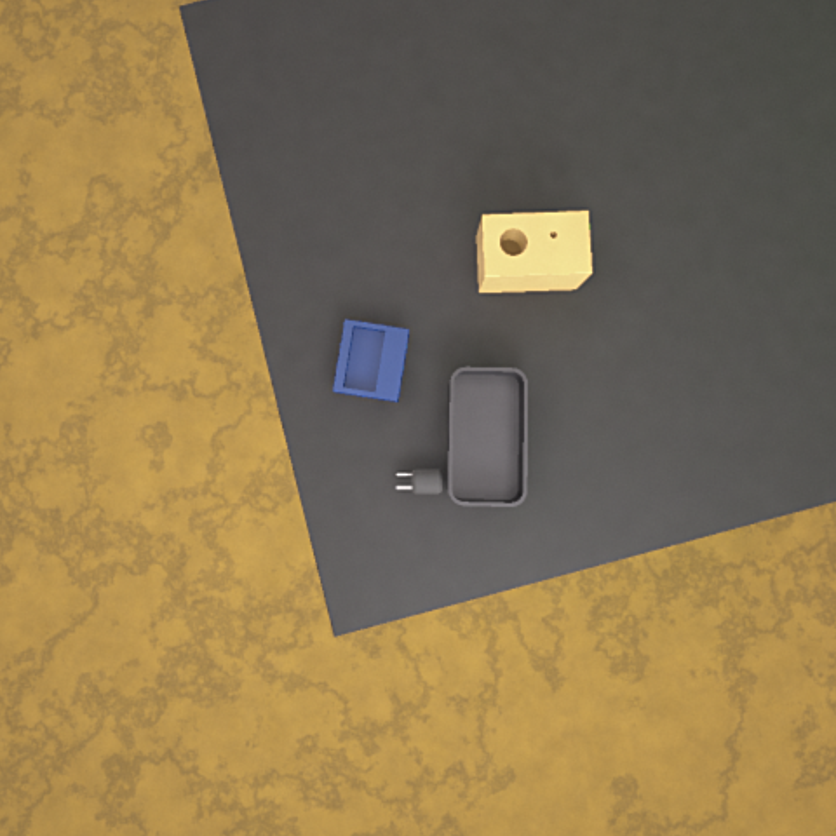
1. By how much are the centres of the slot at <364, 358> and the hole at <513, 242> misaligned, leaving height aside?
About 178 millimeters
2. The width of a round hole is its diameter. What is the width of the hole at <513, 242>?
About 27 millimeters
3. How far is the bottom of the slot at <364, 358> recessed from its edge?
About 10 millimeters
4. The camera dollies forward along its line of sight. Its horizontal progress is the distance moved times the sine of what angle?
About 2°
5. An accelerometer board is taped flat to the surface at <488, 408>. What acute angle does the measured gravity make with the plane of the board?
About 90°
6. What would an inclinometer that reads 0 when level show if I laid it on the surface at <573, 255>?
About 0°
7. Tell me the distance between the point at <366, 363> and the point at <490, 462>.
About 161 millimeters
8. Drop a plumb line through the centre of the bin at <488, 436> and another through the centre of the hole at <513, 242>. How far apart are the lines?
About 184 millimeters
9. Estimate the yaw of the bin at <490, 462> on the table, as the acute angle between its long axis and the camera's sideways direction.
About 89°
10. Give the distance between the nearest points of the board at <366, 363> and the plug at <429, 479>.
About 70 millimeters
